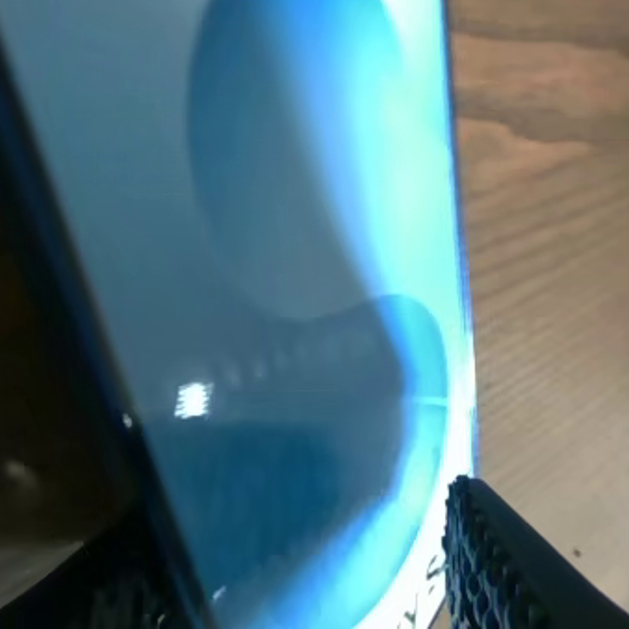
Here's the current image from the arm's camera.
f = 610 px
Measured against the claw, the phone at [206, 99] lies left.
